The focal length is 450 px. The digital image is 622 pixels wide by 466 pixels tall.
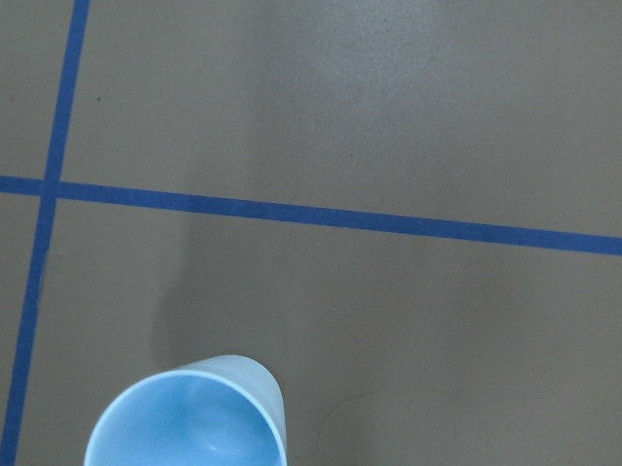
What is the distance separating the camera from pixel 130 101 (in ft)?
0.87

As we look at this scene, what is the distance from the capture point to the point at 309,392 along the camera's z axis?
0.25 meters

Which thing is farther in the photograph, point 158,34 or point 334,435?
point 158,34

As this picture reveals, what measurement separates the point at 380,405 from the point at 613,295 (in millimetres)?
142

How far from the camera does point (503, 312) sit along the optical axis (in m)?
0.25

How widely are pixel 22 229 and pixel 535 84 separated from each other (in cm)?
30.9

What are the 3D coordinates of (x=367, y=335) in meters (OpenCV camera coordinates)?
(0.032, 0.058, 0.250)

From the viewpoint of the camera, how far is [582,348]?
0.804 ft

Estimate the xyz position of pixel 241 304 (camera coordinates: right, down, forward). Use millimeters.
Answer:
(-40, 41, 254)

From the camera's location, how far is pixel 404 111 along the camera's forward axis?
25.9cm

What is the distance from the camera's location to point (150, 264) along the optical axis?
0.847ft

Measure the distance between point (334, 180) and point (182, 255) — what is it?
0.10m

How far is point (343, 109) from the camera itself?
10.25 inches

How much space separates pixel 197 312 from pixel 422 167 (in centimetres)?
15.2

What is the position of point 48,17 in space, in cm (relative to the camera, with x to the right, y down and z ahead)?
(-16.1, -13.1, 27.2)

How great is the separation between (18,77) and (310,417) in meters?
0.27

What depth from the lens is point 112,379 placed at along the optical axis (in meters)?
0.25

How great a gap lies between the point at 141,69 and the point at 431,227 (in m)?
0.19

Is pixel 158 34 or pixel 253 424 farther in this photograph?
pixel 158 34

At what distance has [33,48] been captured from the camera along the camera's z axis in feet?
0.89
